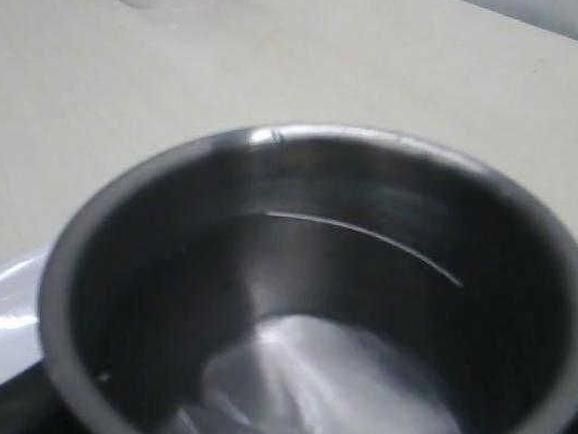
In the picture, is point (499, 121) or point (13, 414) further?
point (499, 121)

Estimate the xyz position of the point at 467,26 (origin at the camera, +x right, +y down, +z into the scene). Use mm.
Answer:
(126, -134, 381)

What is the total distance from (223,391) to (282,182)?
0.048 m

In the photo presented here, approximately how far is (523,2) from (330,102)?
211mm

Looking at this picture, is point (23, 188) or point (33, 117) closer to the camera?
point (23, 188)

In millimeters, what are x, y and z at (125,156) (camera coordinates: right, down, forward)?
(-73, -27, 243)

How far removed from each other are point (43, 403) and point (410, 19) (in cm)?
37.9

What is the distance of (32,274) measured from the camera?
0.188 metres

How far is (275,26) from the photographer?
1.212 feet

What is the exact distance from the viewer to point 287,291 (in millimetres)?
130

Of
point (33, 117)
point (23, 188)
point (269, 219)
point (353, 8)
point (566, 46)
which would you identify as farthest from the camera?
point (353, 8)

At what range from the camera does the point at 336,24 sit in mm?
375

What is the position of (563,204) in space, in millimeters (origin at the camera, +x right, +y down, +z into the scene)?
(114, -5, 228)

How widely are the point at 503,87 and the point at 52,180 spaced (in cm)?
24.4

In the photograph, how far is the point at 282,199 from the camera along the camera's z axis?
0.398 ft

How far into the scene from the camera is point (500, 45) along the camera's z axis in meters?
0.357

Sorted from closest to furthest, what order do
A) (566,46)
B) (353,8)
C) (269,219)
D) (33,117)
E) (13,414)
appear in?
(13,414)
(269,219)
(33,117)
(566,46)
(353,8)

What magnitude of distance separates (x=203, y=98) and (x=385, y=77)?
0.349ft

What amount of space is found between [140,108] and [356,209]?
0.617 ft

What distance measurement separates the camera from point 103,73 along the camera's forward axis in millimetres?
305

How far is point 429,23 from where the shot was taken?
0.384m

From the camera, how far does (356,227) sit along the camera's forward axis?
124 mm

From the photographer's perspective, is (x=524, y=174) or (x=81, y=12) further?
(x=81, y=12)
